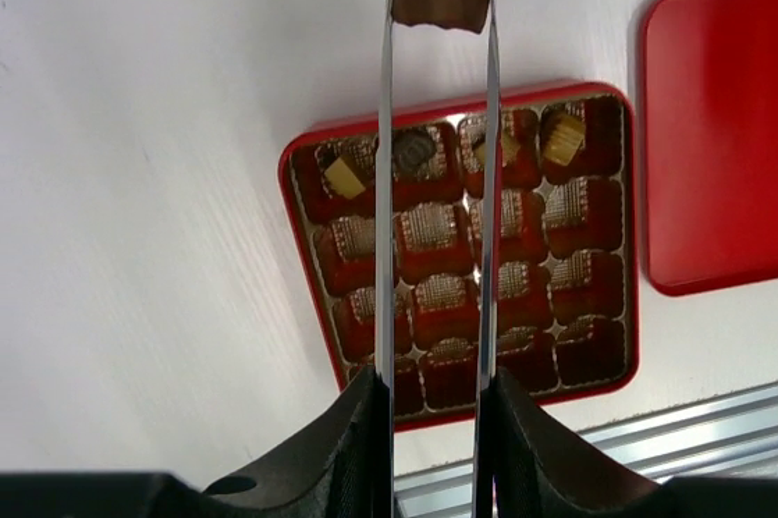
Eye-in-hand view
How far must the jaws travel forward to reach the level of the red lid?
Roughly 23.6 cm
